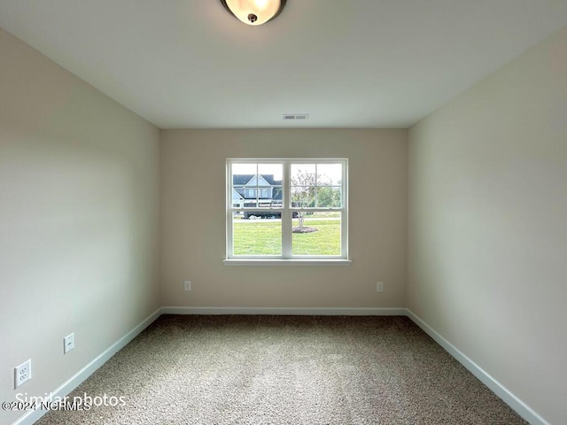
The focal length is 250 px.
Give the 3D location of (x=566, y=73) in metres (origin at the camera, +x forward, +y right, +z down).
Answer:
(1.38, 1.57, -0.77)

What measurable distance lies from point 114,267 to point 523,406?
10.9 feet

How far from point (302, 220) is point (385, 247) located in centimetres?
111

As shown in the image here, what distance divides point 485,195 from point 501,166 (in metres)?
0.24

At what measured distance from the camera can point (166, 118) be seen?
278 centimetres

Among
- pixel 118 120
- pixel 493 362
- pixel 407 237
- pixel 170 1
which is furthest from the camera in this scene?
pixel 407 237

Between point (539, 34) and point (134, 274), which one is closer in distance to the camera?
point (539, 34)

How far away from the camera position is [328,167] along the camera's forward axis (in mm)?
3279

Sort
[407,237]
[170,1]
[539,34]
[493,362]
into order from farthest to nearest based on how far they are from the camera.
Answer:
1. [407,237]
2. [493,362]
3. [539,34]
4. [170,1]

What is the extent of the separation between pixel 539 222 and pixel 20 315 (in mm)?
3199

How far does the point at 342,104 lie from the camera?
2.39 meters

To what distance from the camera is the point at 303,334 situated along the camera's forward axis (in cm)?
270

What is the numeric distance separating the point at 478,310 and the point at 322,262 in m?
1.58

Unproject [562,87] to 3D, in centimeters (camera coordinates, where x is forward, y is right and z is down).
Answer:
(141, 157, -71)

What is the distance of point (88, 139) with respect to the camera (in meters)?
2.03

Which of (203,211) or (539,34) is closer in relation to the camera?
(539,34)

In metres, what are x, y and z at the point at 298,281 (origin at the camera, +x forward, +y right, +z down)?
(3.18, 0.19, 0.87)

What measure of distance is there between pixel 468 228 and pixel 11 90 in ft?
11.0

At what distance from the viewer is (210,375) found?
2031 millimetres

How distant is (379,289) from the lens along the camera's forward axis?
3168 millimetres

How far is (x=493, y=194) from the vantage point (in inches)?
74.0

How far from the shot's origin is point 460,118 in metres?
2.21

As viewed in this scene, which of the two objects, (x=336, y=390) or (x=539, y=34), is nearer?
(x=539, y=34)
